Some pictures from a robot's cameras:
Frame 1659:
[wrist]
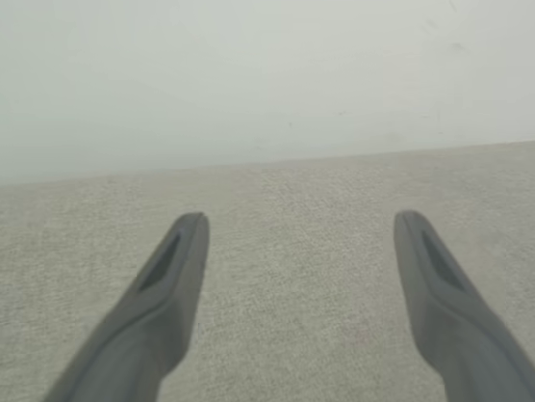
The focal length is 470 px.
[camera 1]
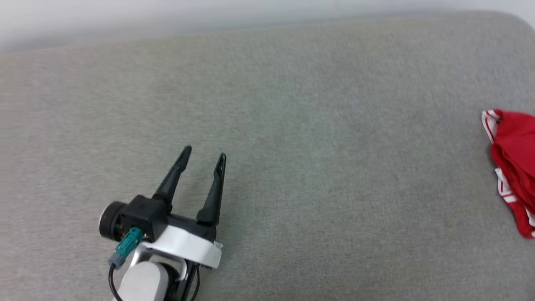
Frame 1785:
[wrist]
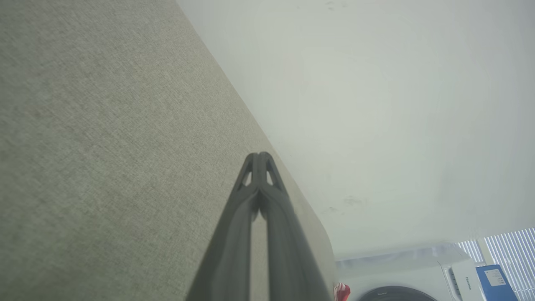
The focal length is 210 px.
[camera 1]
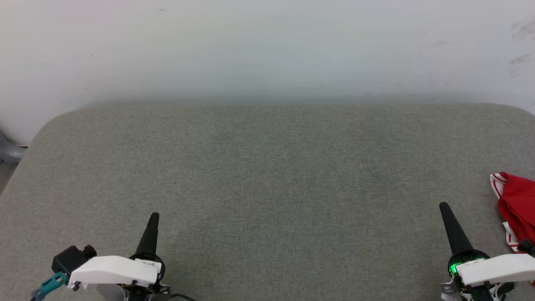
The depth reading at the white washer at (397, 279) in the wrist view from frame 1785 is 915mm.
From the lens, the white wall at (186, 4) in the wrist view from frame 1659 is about 480mm away.
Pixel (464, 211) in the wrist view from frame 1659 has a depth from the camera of 352mm.
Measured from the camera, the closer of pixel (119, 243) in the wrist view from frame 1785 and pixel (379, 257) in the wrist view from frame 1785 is pixel (119, 243) in the wrist view from frame 1785.
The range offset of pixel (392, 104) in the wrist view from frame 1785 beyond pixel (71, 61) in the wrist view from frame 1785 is 450mm.
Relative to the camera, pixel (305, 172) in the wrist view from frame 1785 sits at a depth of 786mm.
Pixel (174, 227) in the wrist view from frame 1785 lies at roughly 179mm from the camera.
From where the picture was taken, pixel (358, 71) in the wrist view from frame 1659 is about 579mm away.
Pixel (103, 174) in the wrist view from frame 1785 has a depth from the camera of 147mm.
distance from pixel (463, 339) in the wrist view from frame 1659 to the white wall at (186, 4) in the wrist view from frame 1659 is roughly 480mm
